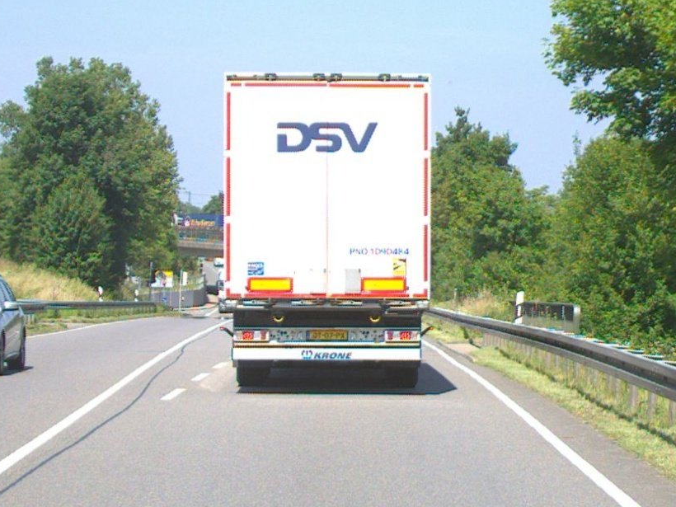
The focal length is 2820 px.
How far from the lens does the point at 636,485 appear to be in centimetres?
2046

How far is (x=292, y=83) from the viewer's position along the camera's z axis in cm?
3428

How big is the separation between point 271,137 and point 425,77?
200 cm

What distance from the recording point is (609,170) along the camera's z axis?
77.1m

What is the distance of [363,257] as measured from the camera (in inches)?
1362

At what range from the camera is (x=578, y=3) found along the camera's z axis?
56047 millimetres

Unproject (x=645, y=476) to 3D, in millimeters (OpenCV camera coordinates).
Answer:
(2321, 1673, 21249)

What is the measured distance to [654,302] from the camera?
74.2 meters

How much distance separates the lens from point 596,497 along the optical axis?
19349 millimetres

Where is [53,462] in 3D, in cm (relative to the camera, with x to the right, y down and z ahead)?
(-222, 162, 2205)

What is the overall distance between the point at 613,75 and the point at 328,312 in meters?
18.4

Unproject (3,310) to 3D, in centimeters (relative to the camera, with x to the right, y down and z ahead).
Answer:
(-493, 83, 4180)

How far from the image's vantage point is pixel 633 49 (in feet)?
173

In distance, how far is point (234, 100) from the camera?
3401 cm

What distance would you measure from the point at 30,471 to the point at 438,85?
46.9 ft
